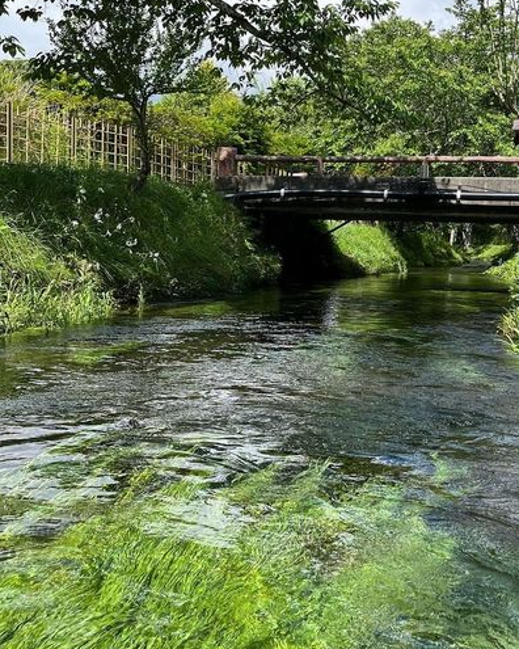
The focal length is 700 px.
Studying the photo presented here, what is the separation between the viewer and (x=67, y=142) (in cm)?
1819

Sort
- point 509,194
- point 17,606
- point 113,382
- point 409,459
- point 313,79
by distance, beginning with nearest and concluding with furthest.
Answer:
1. point 17,606
2. point 409,459
3. point 113,382
4. point 313,79
5. point 509,194

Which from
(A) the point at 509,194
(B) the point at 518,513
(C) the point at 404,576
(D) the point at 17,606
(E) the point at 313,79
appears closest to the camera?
(D) the point at 17,606

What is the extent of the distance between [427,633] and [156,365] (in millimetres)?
5636

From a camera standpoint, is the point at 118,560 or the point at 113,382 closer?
the point at 118,560

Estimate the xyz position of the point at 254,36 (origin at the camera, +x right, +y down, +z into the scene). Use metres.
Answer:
(-0.08, -5.15, 12.24)

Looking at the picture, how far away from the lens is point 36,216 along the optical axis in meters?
12.3

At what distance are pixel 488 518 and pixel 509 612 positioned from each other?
1.01m

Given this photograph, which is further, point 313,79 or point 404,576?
point 313,79

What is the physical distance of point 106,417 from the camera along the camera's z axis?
5635 mm

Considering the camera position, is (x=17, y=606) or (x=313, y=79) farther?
(x=313, y=79)

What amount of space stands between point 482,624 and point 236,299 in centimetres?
1324

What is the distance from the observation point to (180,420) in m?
5.69

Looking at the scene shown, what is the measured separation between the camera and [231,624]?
2611mm

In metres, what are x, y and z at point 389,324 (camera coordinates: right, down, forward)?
(2.42, 0.00, 12.82)

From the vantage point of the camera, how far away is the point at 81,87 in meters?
14.7

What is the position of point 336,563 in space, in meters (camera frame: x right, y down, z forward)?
(0.35, 1.08, 3.18)

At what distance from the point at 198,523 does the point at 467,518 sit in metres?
1.47

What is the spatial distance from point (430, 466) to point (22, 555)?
9.03 feet

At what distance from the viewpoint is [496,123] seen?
3249cm

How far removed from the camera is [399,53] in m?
33.0

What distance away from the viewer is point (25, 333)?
31.7 ft

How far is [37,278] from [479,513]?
835cm
